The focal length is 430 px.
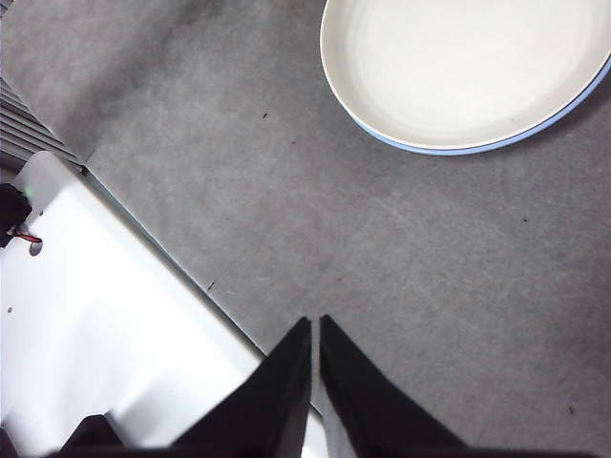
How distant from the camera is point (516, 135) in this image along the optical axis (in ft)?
0.888

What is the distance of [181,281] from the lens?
368mm

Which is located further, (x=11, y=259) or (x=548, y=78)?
(x=11, y=259)

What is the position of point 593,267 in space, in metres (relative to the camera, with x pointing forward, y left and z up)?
(0.258, -0.167, -0.024)

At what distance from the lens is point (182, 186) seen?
0.400 m

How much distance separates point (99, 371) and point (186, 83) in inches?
11.07

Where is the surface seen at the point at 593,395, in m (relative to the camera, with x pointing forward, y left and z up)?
(0.244, -0.159, -0.095)

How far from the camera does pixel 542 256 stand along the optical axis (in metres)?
0.270

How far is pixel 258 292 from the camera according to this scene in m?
0.342

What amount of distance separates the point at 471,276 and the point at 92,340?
324 mm

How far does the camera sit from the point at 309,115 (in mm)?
367

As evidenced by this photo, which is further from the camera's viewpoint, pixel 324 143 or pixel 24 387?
pixel 24 387

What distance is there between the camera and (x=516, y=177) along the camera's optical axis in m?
0.289

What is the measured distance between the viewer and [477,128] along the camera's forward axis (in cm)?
29.9

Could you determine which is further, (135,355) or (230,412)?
(135,355)

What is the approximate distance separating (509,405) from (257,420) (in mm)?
237

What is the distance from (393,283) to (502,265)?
0.071 meters
